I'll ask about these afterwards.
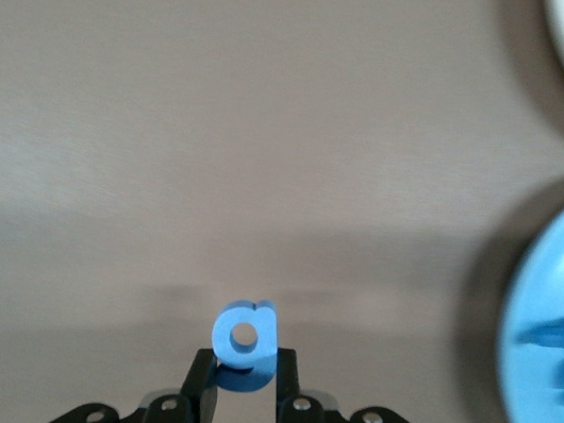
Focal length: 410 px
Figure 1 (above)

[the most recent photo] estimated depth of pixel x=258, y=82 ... 0.218 m
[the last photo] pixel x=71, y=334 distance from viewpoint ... 0.207 m
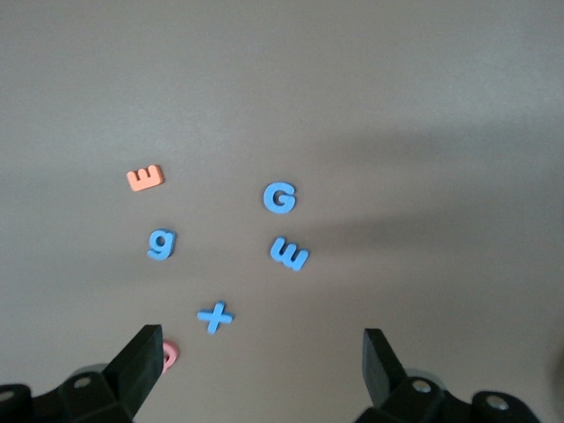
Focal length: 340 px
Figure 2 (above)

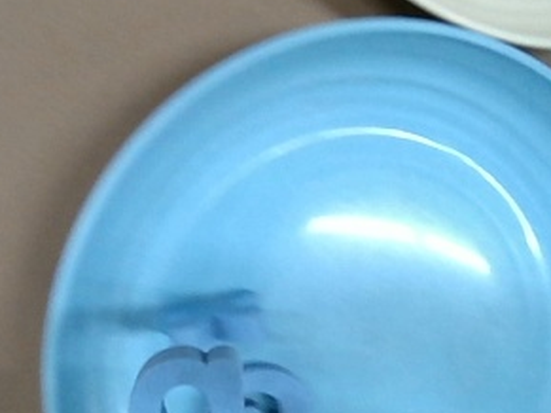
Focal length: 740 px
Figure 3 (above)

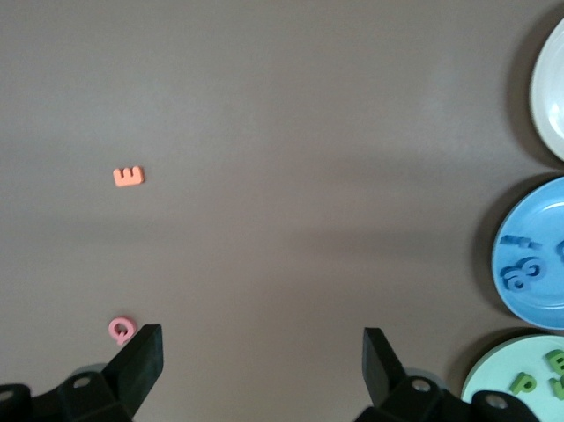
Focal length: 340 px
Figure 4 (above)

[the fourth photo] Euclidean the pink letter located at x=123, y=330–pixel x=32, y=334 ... 0.124 m
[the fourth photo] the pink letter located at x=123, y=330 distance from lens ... 0.454 m
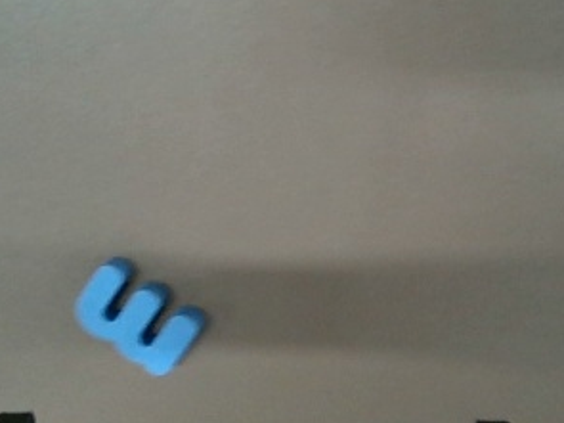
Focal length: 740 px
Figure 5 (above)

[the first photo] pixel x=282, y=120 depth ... 0.220 m
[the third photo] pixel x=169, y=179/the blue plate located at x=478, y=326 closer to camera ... pixel x=169, y=179
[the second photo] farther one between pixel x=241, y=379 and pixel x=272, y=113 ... pixel x=241, y=379
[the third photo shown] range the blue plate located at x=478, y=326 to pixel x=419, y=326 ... 0.021 m
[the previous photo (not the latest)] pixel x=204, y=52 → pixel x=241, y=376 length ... 0.417 m
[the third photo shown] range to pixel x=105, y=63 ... 0.216 m
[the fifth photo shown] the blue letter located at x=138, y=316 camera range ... 0.236 m
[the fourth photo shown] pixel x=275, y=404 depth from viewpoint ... 0.478 m
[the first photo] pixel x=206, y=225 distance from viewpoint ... 0.215 m
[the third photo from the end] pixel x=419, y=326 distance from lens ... 0.237 m
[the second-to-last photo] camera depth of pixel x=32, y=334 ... 0.455 m
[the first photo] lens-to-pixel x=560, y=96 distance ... 0.237 m
